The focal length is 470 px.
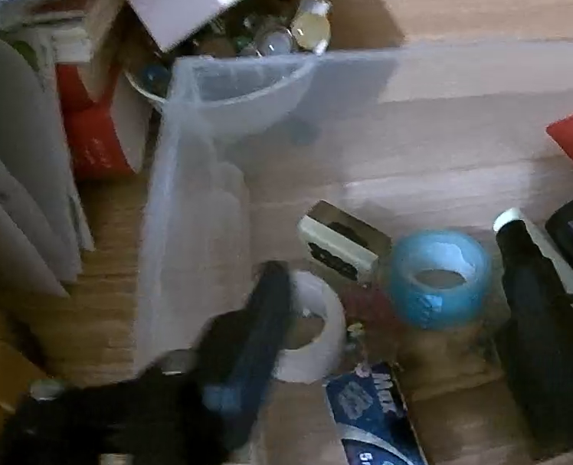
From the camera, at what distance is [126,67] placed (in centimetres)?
21.2

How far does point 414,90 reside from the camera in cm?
18.5

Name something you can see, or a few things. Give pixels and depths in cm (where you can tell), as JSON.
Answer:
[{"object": "clear plastic bin", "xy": [408, 63]}, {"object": "small blue packet", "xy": [380, 429], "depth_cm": 14.8}, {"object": "blue tape roll", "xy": [440, 278], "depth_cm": 17.6}, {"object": "white tape roll", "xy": [309, 329]}]

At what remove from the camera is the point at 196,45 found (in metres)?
0.205

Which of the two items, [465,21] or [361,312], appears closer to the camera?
[361,312]

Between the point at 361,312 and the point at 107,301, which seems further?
the point at 107,301

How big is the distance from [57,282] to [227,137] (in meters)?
0.105

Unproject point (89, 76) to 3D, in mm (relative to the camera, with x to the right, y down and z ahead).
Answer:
(-90, -62, 186)

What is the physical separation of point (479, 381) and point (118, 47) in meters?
0.214

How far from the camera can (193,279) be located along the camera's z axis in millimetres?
151

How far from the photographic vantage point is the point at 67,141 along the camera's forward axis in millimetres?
210

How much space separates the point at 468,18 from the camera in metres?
0.277

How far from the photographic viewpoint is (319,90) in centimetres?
18.5

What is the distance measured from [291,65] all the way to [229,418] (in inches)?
5.34

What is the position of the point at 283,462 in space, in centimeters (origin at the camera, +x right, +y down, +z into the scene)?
(-0.6, 8.5, 16.2)

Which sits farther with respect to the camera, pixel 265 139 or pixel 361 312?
pixel 265 139

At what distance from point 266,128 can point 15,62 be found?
112 millimetres

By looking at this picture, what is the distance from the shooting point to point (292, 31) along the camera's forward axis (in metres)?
0.214
